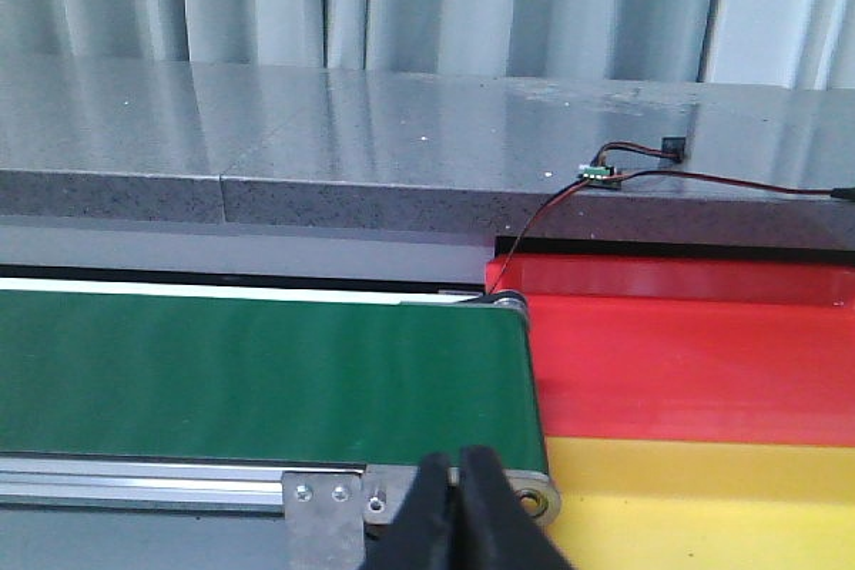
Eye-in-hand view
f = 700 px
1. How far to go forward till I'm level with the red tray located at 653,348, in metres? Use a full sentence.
Only counting the approach direction, the red tray located at 653,348 is forward of the fingertip plane by 0.386 metres.
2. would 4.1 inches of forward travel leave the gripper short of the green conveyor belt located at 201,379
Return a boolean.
True
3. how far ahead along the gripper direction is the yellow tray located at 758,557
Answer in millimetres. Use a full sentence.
Projected onto the approach axis, the distance from the fingertips to the yellow tray located at 758,557 comes to 180 millimetres.
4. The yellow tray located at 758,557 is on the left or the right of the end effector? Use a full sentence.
To line up with the yellow tray located at 758,557, the gripper must shift right.
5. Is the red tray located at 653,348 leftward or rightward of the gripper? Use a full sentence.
From the hand's current position, the red tray located at 653,348 is to the right.
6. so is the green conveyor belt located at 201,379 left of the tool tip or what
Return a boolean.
True
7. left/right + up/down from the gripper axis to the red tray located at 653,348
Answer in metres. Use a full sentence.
Move the gripper 0.145 metres to the right and 0.137 metres down.
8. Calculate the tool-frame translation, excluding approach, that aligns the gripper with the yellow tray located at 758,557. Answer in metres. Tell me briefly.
It's 0.143 metres to the right and 0.157 metres down.
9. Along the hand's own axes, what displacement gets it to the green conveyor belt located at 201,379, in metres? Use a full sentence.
It's 0.127 metres to the left, 0.080 metres down and 0.212 metres forward in the gripper's frame.
